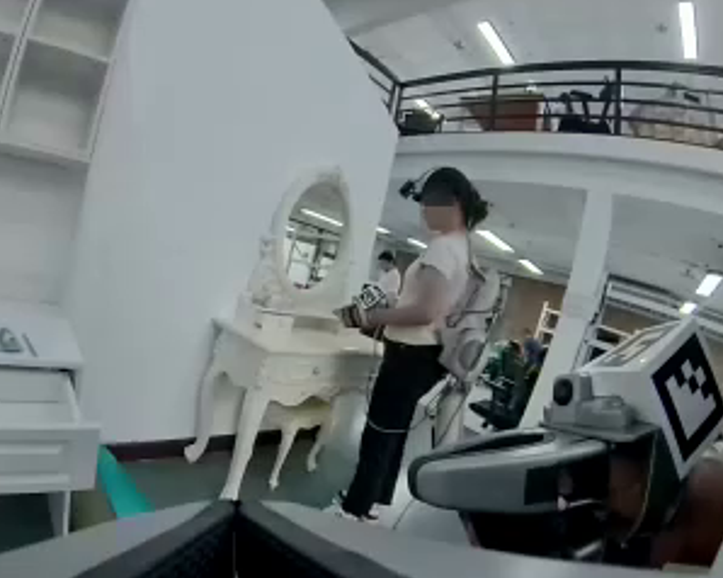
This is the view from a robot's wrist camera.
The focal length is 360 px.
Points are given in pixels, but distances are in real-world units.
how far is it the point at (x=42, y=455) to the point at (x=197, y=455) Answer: ~1.33 metres
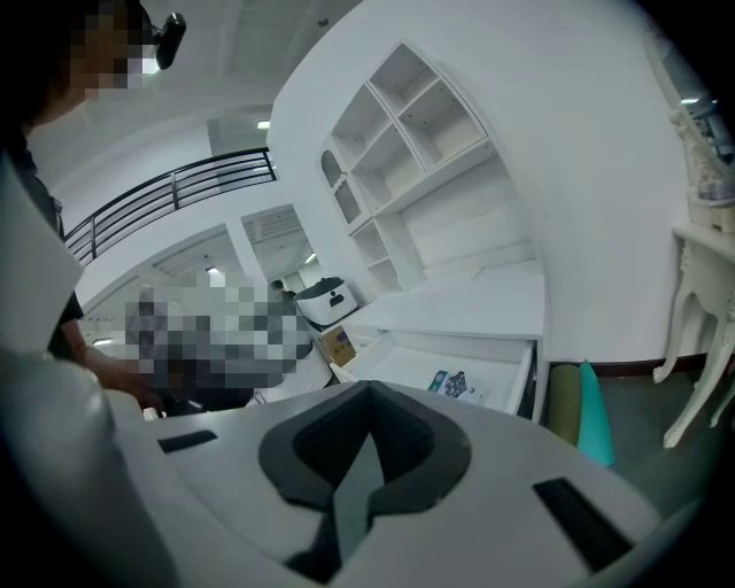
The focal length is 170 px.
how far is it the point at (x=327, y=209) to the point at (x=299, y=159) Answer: ~0.80 metres
